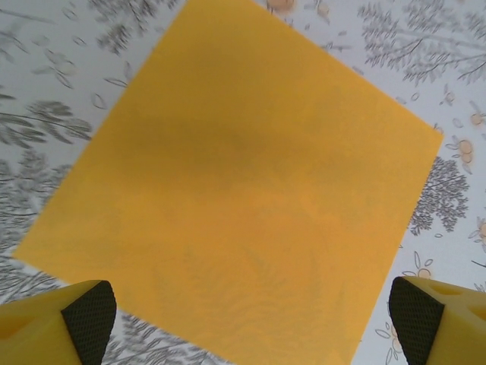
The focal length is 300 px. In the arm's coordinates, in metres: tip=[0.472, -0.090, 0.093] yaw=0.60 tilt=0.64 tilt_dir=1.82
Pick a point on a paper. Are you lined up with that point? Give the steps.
Paper: at (226, 194)
Where the gripper would land, going straight down: (217, 264)
Gap right in the picture ~ 0.005 m
Gap up in the picture ~ 0.038 m
Picture right, in the arm's axes = (cos(yaw), sin(yaw)) = (cos(0.60), sin(0.60)) = (0.825, 0.565)
Picture up, in the arm's axes = (-sin(yaw), cos(yaw)) = (-0.565, 0.825)
Move = gap right * picture right + gap up * picture up = 0.005 * (0.825, 0.565) + 0.038 * (-0.565, 0.825) = (-0.017, 0.034) m
Target = tip + move = (0.472, -0.090) + (-0.017, 0.034) = (0.455, -0.056) m
Length of the move = sqrt((-0.017)**2 + 0.034**2) = 0.038 m
Lined up (within 0.02 m)? 0.038 >= 0.02, so no
